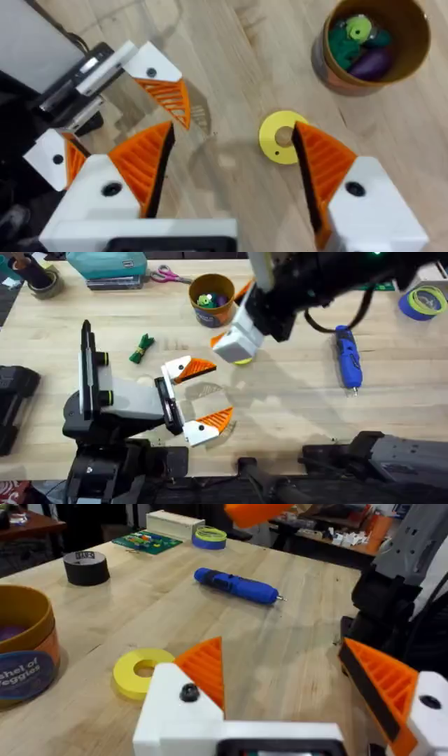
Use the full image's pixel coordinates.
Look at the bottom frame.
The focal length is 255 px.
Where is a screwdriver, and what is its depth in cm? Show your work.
Pixel: (234, 584)
Edges: (194, 573), (282, 599)
Size in pixels = sqrt((282 - 194)^2 + (599 - 573)^2) = 92 px
Real size: about 22.7 cm
Distance from the camera = focal length * real size / size in pixels = 255 * 22.7 / 92 = 62.9 cm
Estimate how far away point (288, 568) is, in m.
0.812
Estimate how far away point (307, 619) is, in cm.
56.4
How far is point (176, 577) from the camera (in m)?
0.653
